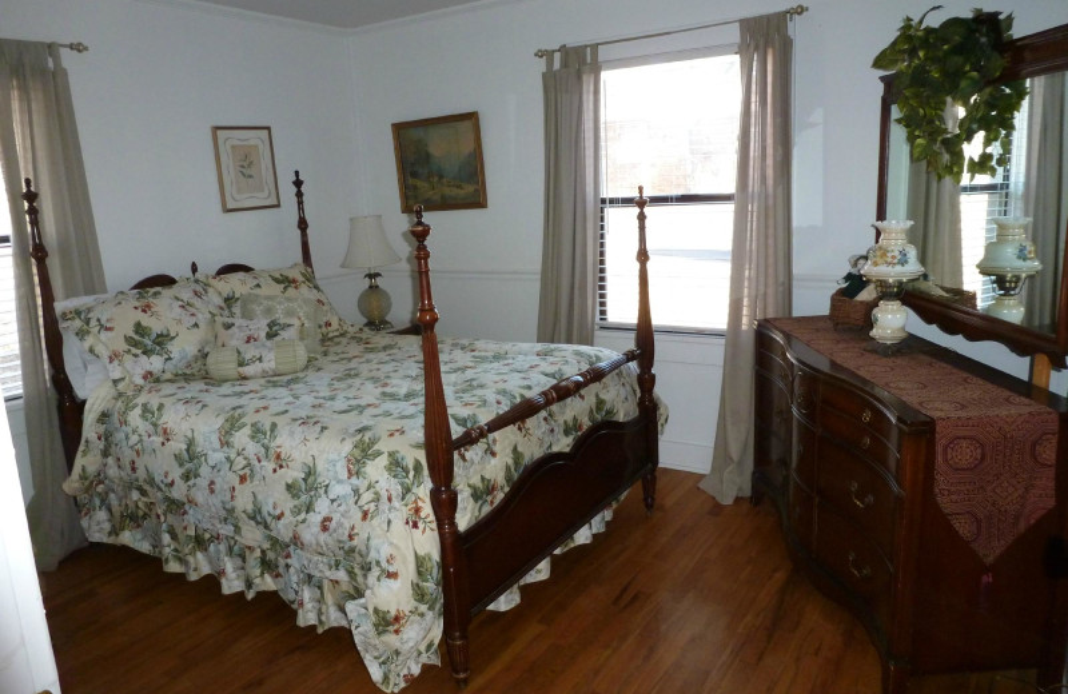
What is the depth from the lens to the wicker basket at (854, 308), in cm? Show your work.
Edges: (829, 305), (876, 305)
True span across the view ≈ 18.2 cm
Span in the image = 876 - 829 = 47 px
Focal length ≈ 740 px
Depth = focal length × true span / span in the image = 740 × 18.2 / 47 = 286.6 cm
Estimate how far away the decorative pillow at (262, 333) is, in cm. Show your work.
Edges: (214, 331), (299, 331)
True span across the view ≈ 38.2 cm
Span in the image = 299 - 214 = 85 px
Depth = focal length × true span / span in the image = 740 × 38.2 / 85 = 332.6 cm
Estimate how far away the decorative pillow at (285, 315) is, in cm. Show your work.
Edges: (239, 300), (320, 343)
True span across the view ≈ 43.8 cm
Span in the image = √((320 - 239)² + (343 - 300)²) = 92 px
Depth = focal length × true span / span in the image = 740 × 43.8 / 92 = 352.3 cm
